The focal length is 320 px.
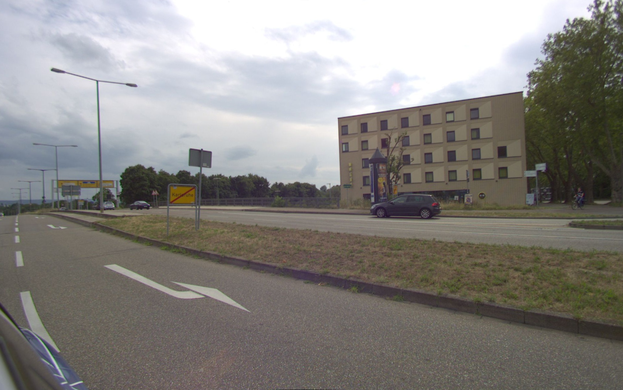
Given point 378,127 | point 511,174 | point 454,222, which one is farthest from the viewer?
point 378,127

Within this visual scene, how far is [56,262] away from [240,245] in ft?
14.2

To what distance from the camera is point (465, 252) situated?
6.24 meters

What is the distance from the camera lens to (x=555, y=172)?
5926 cm

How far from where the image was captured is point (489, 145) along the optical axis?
145 ft

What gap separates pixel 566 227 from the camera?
12687 mm

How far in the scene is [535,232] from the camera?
1085cm

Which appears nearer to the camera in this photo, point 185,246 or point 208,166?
point 185,246

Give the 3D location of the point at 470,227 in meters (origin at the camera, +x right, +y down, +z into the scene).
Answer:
(6.69, 1.32, 13.24)

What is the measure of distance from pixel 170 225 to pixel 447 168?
1640 inches

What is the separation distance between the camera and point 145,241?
427 inches

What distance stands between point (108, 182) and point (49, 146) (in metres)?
27.5

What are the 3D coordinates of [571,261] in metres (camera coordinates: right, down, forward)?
(4.33, 1.08, 5.29)

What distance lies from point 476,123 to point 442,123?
443 centimetres

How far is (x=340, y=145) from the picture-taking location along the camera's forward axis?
173ft

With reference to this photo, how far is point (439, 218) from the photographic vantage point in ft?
60.1

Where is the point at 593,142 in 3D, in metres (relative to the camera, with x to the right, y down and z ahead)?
(38.98, -6.73, 43.90)

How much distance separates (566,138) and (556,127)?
2487mm

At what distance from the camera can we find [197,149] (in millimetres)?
11515

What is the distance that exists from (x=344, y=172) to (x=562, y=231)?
4182 cm

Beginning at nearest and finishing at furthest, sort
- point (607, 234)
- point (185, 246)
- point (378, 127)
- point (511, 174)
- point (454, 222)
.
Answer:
1. point (185, 246)
2. point (607, 234)
3. point (454, 222)
4. point (511, 174)
5. point (378, 127)

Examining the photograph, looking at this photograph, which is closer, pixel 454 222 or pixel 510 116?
pixel 454 222

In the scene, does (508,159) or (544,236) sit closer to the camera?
(544,236)
